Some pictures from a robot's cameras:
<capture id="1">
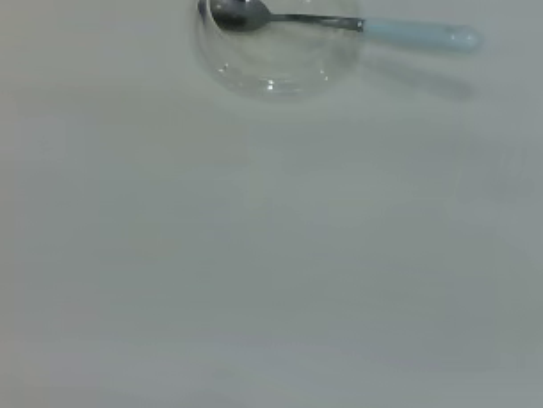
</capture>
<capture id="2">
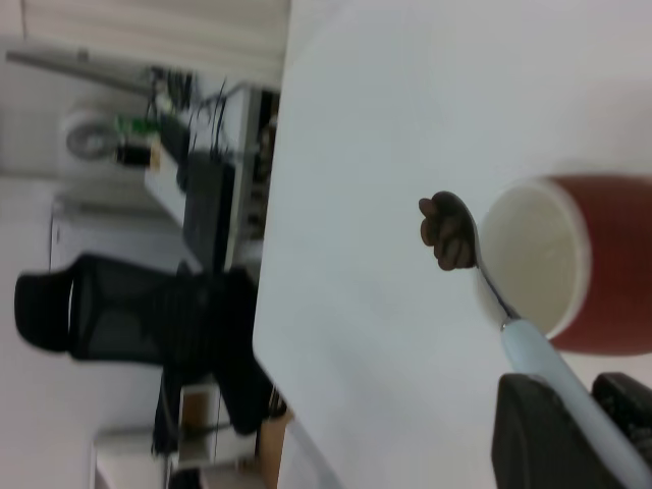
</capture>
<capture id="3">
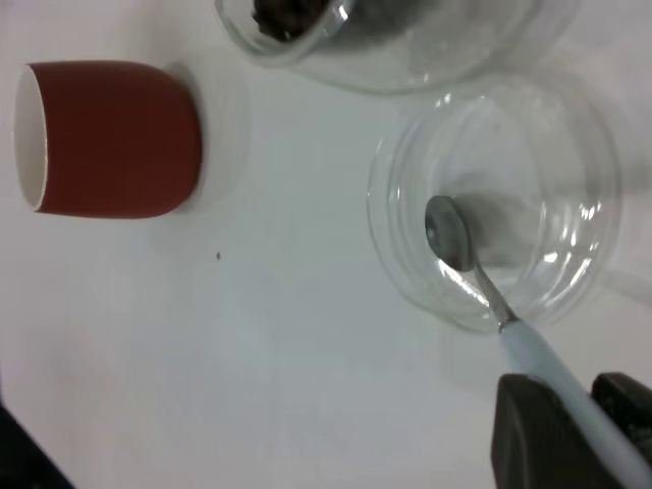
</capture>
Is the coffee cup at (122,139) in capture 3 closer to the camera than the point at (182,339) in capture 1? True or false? true
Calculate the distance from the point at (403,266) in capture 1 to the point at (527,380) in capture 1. 77 millimeters
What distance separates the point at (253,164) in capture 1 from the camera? 528 millimeters
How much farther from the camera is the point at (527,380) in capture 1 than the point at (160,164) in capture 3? 125 millimeters
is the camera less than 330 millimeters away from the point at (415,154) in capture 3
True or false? true
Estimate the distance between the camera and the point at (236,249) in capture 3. 352 millimeters
